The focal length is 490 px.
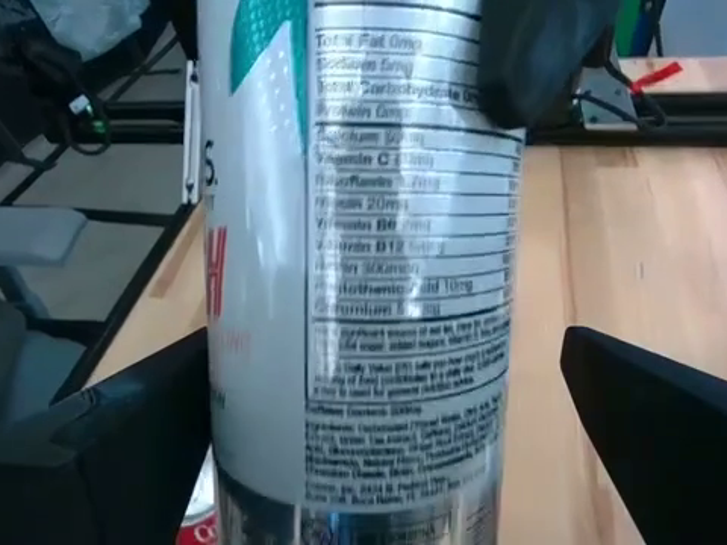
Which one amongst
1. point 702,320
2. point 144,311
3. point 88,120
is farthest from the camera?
point 88,120

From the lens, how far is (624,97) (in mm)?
513

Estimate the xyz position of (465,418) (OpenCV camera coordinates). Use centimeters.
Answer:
(1.5, 2.2, 7.3)

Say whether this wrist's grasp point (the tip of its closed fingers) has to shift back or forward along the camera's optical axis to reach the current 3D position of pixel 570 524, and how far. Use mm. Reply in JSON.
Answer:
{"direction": "forward", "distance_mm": 171}

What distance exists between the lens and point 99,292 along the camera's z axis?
1.824 m

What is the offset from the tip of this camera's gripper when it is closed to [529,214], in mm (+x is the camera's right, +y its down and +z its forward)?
(144, -72, 347)

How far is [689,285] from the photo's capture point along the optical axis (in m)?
0.378

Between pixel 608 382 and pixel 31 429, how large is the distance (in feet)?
0.302

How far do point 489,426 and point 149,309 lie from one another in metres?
0.423

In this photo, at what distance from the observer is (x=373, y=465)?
7.0 cm

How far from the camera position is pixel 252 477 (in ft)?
0.251

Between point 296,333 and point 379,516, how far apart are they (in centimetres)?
2.9

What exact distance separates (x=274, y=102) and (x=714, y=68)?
2.317ft

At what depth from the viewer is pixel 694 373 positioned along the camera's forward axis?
8.1 cm

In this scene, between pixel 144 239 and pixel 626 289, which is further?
pixel 144 239

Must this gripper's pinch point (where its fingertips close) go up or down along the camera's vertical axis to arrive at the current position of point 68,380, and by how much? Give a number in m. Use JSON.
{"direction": "down", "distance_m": 0.070}

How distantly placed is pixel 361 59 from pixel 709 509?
7.8 centimetres

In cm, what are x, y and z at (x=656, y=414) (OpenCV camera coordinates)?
(4.7, 2.3, 7.8)

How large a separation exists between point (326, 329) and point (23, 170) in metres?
3.133

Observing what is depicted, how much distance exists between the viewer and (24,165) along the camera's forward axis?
2.596 m

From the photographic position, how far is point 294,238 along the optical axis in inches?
2.64

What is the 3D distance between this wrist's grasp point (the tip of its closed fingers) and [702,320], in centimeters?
34.3

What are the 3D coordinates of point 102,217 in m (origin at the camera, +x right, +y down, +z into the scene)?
(-1.164, -0.246, 2.169)

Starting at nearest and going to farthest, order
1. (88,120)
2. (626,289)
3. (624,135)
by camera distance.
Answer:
(626,289)
(624,135)
(88,120)

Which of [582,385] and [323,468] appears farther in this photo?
[582,385]

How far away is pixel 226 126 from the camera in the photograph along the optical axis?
0.070m

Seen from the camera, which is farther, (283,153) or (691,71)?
(691,71)
